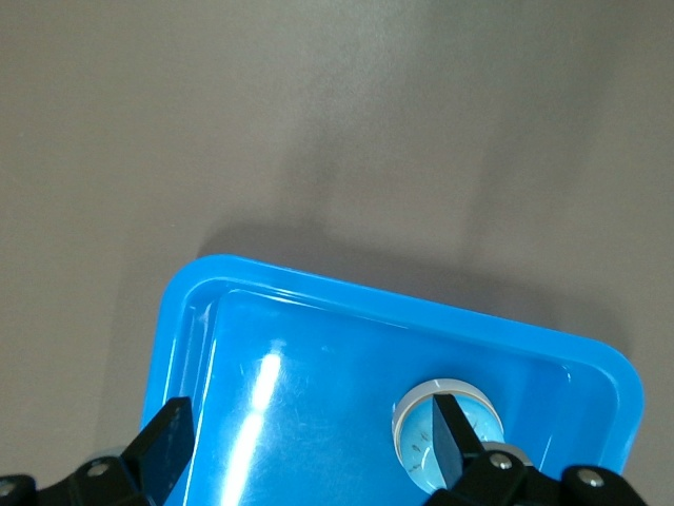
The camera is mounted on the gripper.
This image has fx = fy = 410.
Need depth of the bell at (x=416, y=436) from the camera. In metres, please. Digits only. 0.219
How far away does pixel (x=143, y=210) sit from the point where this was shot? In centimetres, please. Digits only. 24.4
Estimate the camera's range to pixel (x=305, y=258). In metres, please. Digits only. 0.243
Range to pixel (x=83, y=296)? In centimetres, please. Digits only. 25.4
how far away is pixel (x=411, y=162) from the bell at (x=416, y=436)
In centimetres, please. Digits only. 15.2
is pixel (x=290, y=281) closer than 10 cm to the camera no
